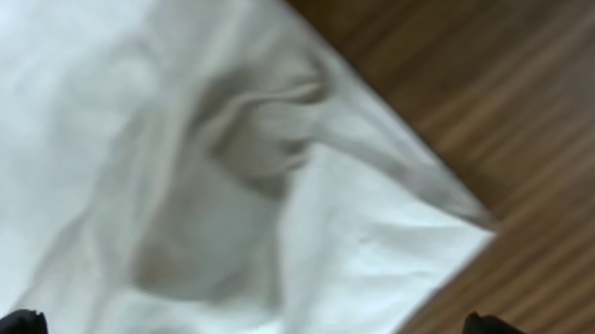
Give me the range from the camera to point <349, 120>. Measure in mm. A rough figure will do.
157 millimeters
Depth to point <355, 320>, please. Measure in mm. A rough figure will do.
179 millimeters
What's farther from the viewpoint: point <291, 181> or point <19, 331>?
Point <291, 181>
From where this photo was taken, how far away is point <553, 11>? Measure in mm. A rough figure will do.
145 millimeters
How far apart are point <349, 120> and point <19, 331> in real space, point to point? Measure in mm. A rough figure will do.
106 millimeters
